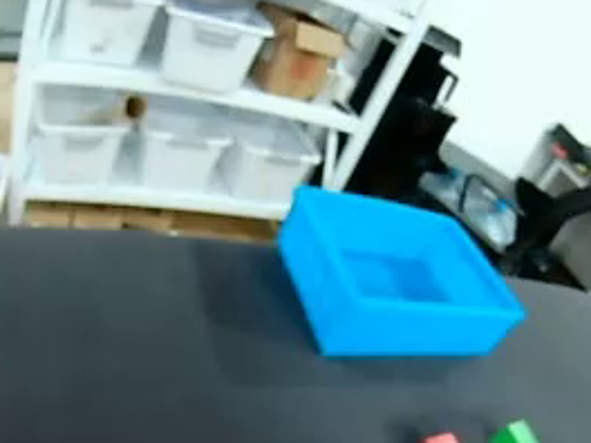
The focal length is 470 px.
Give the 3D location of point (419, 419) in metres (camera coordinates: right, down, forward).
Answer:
(0.109, 0.168, 0.372)

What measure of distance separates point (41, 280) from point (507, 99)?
8.122 ft

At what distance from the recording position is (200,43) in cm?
125.0

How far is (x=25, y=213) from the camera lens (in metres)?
1.428

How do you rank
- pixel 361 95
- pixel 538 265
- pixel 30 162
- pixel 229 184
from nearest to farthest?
1. pixel 30 162
2. pixel 229 184
3. pixel 361 95
4. pixel 538 265

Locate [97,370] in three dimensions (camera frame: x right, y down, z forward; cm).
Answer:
(-13.8, 9.6, 29.3)

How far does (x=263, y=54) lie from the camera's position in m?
1.516

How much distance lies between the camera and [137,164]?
61.72 inches

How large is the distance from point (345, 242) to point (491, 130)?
2.201 m

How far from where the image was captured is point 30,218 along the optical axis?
4.661 feet

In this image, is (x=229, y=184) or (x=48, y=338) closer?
(x=48, y=338)

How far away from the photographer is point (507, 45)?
2127mm

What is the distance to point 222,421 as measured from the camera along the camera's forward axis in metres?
0.299

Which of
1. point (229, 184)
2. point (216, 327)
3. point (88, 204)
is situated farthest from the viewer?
point (229, 184)

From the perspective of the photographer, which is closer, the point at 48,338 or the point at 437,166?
the point at 48,338

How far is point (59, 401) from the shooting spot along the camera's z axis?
26.1 cm

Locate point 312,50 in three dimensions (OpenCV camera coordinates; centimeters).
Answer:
(4.6, -53.3, 139.2)

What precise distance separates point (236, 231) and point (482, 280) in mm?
1343

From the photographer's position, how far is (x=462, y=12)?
78.43 inches

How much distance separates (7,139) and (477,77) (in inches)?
86.60

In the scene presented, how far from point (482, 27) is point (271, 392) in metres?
2.228

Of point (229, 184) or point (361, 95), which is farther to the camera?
point (361, 95)

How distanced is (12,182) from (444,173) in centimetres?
175.1
